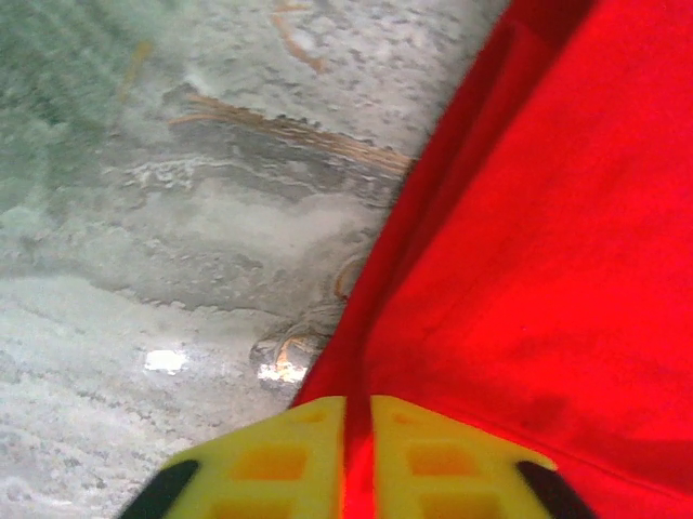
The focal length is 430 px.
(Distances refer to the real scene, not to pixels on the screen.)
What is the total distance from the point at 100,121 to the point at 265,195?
0.036 metres

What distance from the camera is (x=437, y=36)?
9.0cm

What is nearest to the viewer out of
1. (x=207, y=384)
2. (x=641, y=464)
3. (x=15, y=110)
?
(x=15, y=110)

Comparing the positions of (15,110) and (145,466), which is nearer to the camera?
(15,110)

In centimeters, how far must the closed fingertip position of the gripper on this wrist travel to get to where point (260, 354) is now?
3.1

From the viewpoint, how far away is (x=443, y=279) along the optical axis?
0.106m

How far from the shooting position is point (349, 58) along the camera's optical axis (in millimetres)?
89

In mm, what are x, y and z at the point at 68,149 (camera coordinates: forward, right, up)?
(86, -58, 23)

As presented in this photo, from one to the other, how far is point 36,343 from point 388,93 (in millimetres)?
99

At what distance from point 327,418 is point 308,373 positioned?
0.035m

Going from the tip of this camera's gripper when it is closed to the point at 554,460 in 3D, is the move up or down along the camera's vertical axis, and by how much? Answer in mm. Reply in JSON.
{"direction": "down", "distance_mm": 27}

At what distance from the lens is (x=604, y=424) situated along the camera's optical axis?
0.421ft

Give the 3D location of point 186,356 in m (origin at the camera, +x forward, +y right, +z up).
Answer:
(0.105, -0.041, -0.024)

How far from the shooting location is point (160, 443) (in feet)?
0.369

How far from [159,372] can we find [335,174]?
0.066 meters

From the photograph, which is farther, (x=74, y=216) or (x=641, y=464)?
(x=641, y=464)

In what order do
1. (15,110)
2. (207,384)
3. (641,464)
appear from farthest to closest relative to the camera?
(641,464), (207,384), (15,110)

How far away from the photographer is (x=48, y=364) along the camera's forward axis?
10.1 cm

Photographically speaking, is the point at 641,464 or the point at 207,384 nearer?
the point at 207,384

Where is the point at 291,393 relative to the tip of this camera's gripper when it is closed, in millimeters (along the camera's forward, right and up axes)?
(20, -17, -1)

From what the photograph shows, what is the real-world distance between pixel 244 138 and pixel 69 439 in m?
0.089

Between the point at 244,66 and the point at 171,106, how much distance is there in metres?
0.017

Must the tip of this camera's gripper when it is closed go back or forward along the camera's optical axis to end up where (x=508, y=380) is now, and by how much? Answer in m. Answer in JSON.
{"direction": "forward", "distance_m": 0.026}

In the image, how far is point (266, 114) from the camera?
0.295 ft

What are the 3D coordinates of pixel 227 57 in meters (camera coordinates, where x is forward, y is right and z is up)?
(0.085, -0.025, 0.041)

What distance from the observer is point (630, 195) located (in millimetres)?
105

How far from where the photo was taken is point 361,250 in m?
0.103
